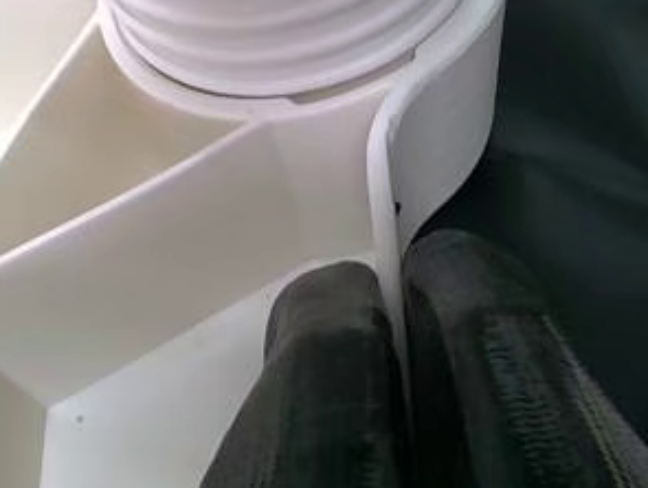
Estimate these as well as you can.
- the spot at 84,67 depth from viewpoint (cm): 12.8
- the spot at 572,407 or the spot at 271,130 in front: spot at 572,407
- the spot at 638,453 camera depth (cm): 6.4
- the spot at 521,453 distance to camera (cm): 6.1
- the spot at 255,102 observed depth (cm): 10.4
